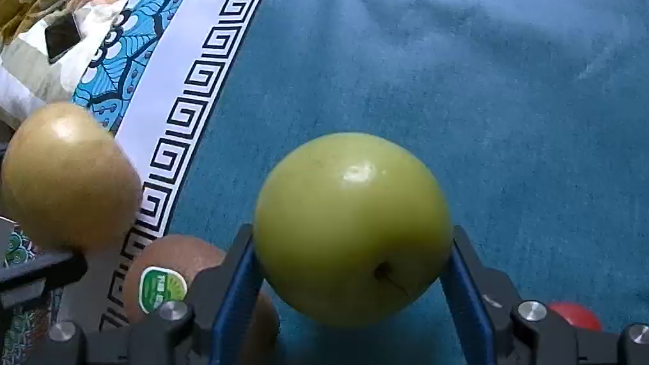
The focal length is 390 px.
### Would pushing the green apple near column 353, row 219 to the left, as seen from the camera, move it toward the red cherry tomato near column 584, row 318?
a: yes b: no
b

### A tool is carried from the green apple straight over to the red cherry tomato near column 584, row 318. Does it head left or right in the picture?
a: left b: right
b

